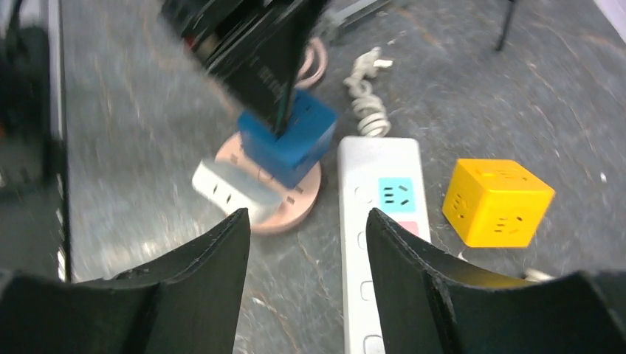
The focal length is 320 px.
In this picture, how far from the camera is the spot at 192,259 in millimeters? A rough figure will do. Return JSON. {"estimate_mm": 86}
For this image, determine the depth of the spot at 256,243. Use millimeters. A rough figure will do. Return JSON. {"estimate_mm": 300}
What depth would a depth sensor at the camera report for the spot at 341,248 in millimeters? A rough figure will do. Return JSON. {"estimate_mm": 293}
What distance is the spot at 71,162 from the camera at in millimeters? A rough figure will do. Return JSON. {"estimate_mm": 312}
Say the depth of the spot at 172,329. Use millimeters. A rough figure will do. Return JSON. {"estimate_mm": 66}
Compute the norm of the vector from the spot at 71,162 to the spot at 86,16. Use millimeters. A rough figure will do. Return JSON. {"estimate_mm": 189}
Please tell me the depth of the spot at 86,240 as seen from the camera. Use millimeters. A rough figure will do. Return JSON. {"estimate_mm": 288}
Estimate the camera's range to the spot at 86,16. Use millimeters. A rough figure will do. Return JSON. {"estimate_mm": 374}
